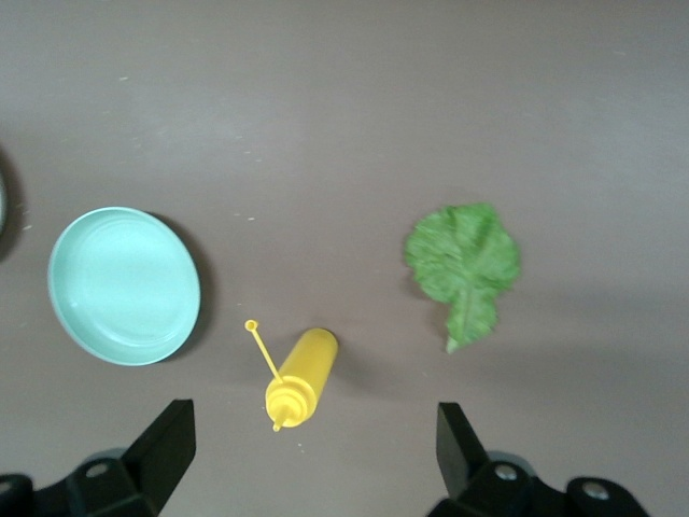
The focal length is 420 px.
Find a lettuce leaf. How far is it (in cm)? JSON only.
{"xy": [460, 252], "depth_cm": 46.1}
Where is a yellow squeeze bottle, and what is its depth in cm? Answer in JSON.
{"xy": [293, 393], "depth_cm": 36.2}
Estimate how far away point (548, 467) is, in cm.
49.6
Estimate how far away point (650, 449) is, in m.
0.475
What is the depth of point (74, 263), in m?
0.526
